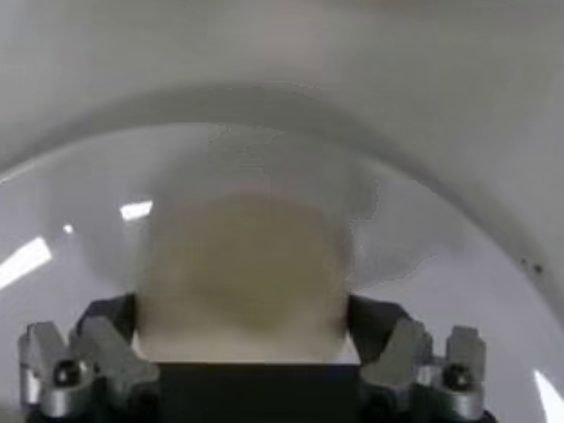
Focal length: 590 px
extra camera distance the point at column 532, row 11 compared to the point at column 381, row 233 - 0.04 m
the point at column 36, row 121–the point at column 381, row 233 distance - 0.15 m
depth reading for the point at column 36, row 121 - 0.24 m
lens-to-point at column 415, row 211 distance - 0.23 m
the point at column 373, row 272 range from camera - 0.24 m
